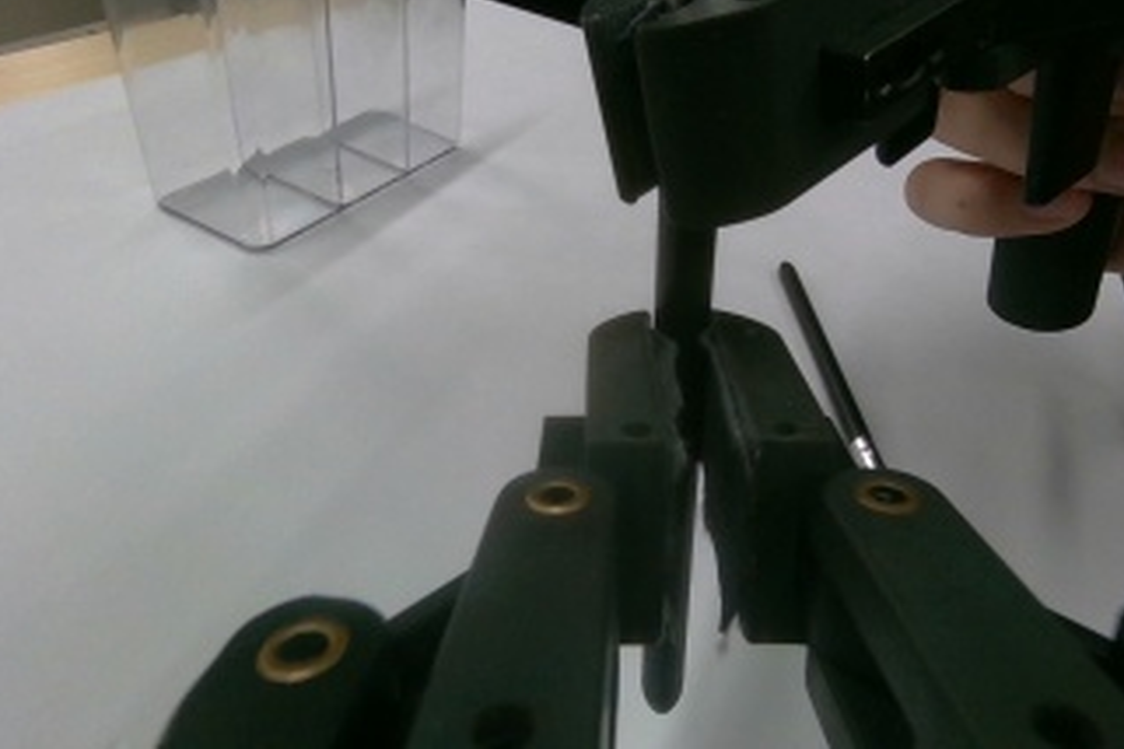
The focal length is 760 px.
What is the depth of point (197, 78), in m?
0.245
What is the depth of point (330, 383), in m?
0.235
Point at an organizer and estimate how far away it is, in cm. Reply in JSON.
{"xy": [288, 36], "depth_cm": 24.9}
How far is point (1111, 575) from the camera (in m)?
0.221
